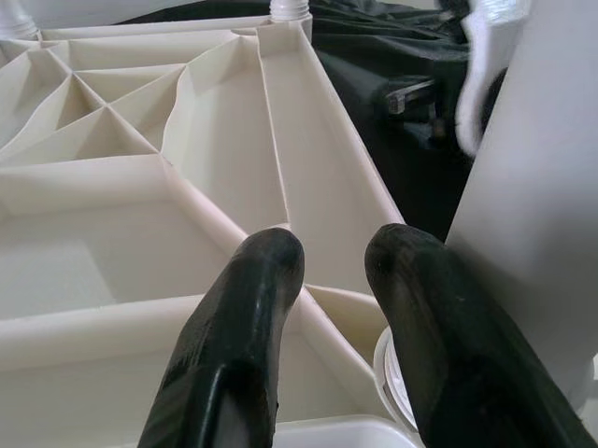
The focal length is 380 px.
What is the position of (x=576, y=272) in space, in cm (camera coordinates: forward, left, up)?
(6.5, -4.7, -0.8)

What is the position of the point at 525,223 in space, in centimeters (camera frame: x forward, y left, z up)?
(6.7, -4.0, 0.0)

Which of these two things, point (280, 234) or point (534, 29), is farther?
point (280, 234)

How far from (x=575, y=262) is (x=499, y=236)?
0.012 metres

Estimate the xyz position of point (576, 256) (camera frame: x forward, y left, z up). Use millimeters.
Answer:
(64, -47, -5)

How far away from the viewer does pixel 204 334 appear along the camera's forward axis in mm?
60

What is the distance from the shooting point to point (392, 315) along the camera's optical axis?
0.266ft

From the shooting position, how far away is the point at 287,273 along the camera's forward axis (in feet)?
0.274

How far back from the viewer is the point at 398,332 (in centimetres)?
7.8

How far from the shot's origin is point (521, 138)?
0.220 ft

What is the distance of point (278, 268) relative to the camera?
0.260 ft

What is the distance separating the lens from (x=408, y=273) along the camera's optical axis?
75mm

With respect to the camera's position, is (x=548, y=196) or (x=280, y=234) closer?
(x=548, y=196)

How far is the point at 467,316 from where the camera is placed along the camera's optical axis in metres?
0.063

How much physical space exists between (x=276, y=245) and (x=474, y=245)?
42 mm

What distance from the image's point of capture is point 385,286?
86 millimetres

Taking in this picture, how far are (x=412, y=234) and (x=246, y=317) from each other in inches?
1.73

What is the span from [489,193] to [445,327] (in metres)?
0.029

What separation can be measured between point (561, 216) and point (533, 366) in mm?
25

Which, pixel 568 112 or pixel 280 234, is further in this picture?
pixel 280 234

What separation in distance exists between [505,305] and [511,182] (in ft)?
0.079
